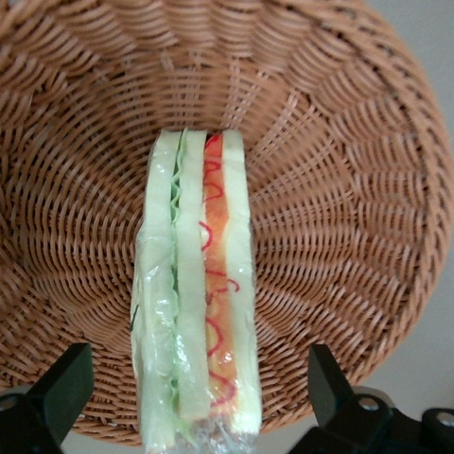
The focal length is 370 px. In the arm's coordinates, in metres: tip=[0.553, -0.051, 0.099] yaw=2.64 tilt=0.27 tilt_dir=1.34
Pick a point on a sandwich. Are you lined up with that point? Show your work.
Sandwich: at (198, 312)
Spot straight below the gripper: (203, 349)
Gap right in the image ≈ -0.001 m
Gap up in the image ≈ 0.020 m
Image right, in the arm's axes = (cos(yaw), sin(yaw)) = (cos(2.64), sin(2.64)) = (-0.877, 0.481)
Image up, in the arm's axes = (-sin(yaw), cos(yaw)) = (-0.481, -0.877)
Move = gap right × image right + gap up × image up = -0.001 × (-0.877, 0.481) + 0.020 × (-0.481, -0.877) = (-0.009, -0.018) m
Goal = tip + move = (0.553, -0.051) + (-0.009, -0.018) = (0.544, -0.069) m
Distance to move = √((-0.009)² + (-0.018)²) = 0.02012 m
Lined up (within 0.02 m)? 0.02012 ≥ 0.02, so no
